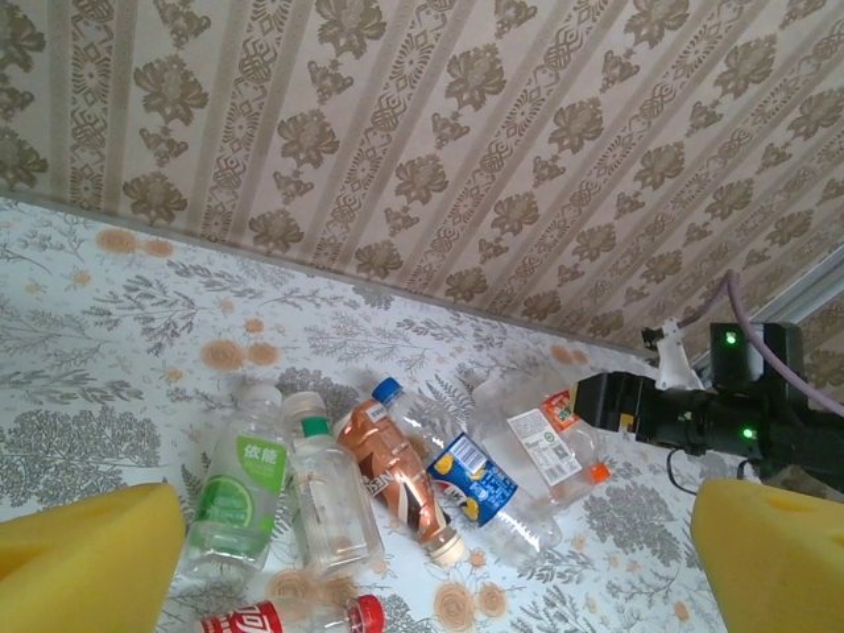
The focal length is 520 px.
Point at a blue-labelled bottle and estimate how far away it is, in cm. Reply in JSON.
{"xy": [517, 533], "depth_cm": 48.1}
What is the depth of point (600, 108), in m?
0.591
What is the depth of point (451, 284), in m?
0.764
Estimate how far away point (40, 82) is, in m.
0.492
